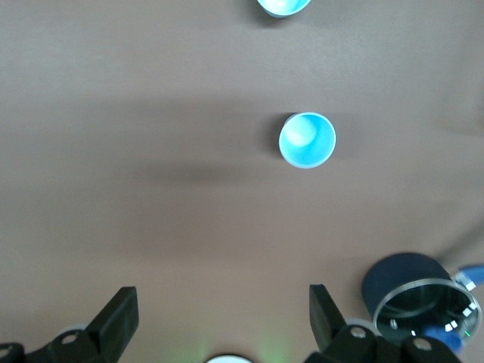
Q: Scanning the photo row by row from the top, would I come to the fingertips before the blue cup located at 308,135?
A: no
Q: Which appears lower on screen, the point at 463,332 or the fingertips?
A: the point at 463,332
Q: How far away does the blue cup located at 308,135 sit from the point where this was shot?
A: 18.5 in
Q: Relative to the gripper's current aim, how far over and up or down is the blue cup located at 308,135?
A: right by 4.6 in / up by 3.9 in
